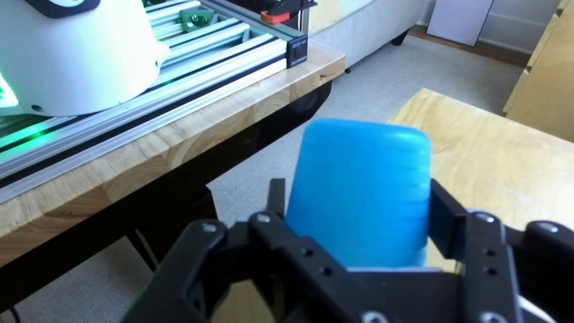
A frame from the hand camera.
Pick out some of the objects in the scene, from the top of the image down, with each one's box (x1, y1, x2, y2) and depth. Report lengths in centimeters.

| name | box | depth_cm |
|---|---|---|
| wooden dresser | [504, 0, 574, 142] | 147.1 |
| gray sofa | [310, 0, 426, 67] | 168.0 |
| green plastic part | [180, 10, 214, 32] | 51.1 |
| red clamp | [261, 11, 290, 25] | 47.2 |

